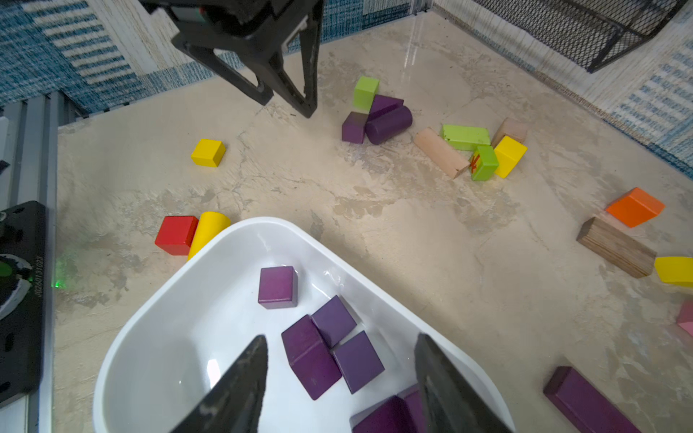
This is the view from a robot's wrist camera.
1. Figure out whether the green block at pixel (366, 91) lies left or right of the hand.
right
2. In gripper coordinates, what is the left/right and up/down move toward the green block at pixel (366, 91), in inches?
1.2 inches right, then 3.1 inches up
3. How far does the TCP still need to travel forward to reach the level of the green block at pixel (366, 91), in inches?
12.7 inches
